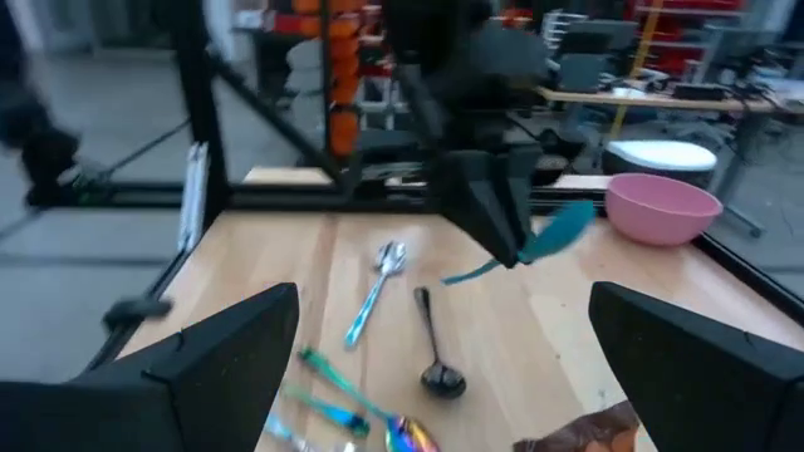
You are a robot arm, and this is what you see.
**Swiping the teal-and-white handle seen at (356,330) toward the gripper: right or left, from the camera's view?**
Right

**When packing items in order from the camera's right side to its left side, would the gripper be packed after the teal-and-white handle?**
No

